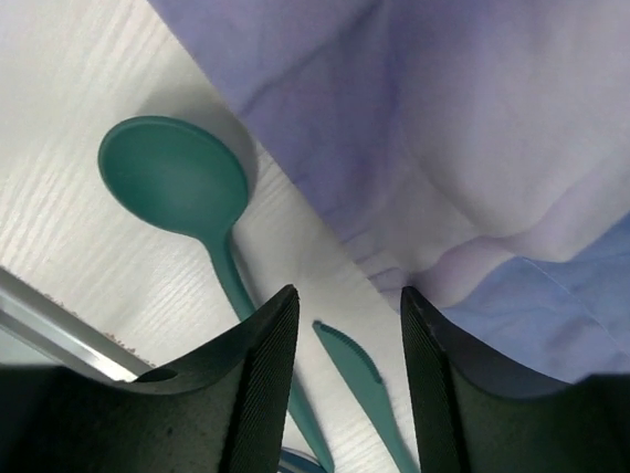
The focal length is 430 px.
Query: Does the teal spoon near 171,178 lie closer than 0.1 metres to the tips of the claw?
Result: yes
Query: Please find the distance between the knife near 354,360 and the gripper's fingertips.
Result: The fingertips are 3.6 centimetres from the knife near 354,360.
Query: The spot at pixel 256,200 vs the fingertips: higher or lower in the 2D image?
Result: In the 2D image, the spot at pixel 256,200 appears higher than the fingertips.
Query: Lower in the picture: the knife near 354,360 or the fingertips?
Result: In the picture, the knife near 354,360 appears lower than the fingertips.
